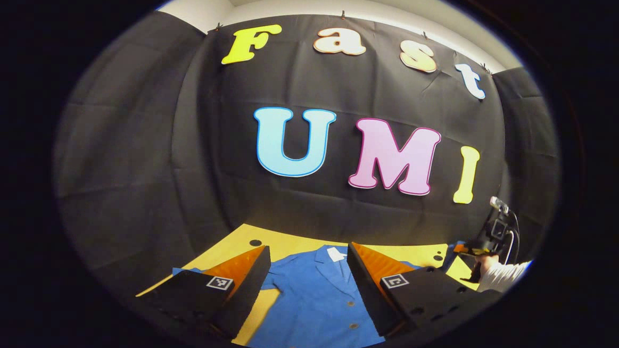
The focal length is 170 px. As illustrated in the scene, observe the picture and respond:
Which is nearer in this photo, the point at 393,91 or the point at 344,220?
the point at 393,91

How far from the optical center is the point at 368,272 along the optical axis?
8.8 centimetres

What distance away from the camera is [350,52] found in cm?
54.0

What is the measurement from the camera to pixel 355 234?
2.395 ft

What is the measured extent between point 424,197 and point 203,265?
0.92 m

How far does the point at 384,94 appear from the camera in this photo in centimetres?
56.1

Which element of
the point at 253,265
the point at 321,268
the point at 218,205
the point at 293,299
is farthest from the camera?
the point at 218,205

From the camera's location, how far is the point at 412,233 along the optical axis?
2.147ft

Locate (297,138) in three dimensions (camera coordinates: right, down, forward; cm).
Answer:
(-4.6, -16.0, 66.3)

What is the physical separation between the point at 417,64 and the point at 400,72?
123mm

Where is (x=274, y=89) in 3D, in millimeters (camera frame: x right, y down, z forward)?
(-144, -400, 615)

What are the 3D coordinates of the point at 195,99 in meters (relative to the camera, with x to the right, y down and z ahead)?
(-0.578, -0.432, 0.647)

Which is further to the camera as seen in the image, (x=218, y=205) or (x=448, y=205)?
(x=218, y=205)

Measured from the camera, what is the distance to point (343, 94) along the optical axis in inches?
23.54

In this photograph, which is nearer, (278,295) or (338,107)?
(278,295)

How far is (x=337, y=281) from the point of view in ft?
1.46

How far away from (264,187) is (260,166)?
0.10 meters

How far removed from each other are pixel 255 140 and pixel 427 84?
802 millimetres

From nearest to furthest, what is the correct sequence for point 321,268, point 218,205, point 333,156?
1. point 321,268
2. point 333,156
3. point 218,205

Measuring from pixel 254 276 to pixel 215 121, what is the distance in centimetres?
80.6

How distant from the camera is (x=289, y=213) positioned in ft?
2.47

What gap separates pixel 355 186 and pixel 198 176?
2.512 feet

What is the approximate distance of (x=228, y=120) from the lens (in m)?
0.68
